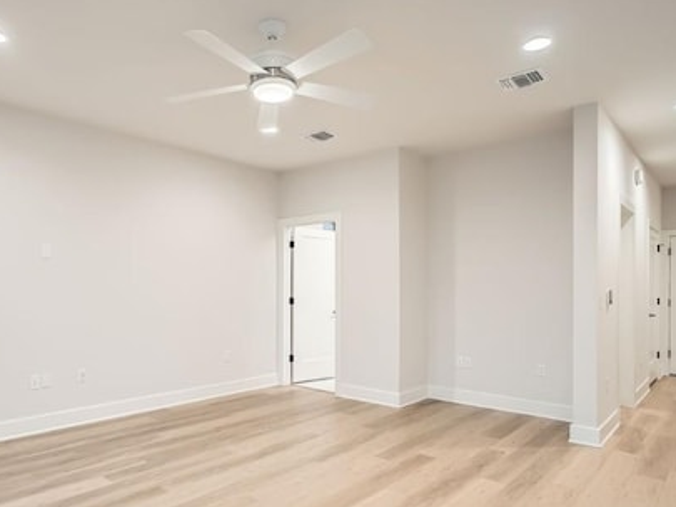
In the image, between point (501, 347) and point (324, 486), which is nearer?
point (324, 486)

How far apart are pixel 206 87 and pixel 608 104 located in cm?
321

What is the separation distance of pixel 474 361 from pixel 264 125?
3.53 metres

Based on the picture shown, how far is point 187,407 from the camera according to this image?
5.01 meters

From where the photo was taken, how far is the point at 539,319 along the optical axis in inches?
203

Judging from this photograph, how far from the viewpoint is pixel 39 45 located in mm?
3033

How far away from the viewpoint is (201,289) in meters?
5.49

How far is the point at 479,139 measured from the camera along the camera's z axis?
17.4ft

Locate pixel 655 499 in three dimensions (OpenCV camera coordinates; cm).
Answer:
(188, 149, 309)

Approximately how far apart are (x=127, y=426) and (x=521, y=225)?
14.2ft

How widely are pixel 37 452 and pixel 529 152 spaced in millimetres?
5218

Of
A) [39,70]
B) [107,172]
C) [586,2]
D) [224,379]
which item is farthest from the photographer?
[224,379]

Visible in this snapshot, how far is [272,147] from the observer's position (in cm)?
543

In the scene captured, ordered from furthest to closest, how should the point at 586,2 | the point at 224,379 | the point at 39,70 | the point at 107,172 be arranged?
the point at 224,379, the point at 107,172, the point at 39,70, the point at 586,2

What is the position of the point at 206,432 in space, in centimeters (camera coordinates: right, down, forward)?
(-116, 158, 416)

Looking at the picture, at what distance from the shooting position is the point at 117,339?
4.64m

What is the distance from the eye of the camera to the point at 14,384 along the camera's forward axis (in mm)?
3855

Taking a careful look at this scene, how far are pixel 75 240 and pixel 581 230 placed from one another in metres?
4.39

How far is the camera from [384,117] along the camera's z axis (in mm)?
4559

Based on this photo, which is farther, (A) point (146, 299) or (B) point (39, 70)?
(A) point (146, 299)

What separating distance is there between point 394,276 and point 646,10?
307 cm

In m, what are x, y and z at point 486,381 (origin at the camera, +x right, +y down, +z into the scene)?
(1.56, 1.38, 5.41)

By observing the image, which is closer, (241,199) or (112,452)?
(112,452)
